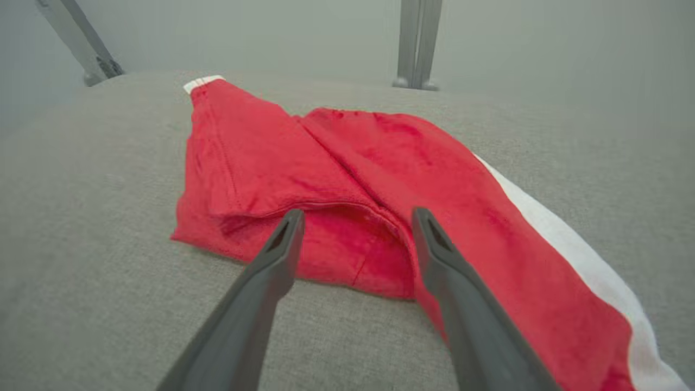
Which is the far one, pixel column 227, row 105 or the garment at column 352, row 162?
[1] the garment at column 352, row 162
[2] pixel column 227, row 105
[2]
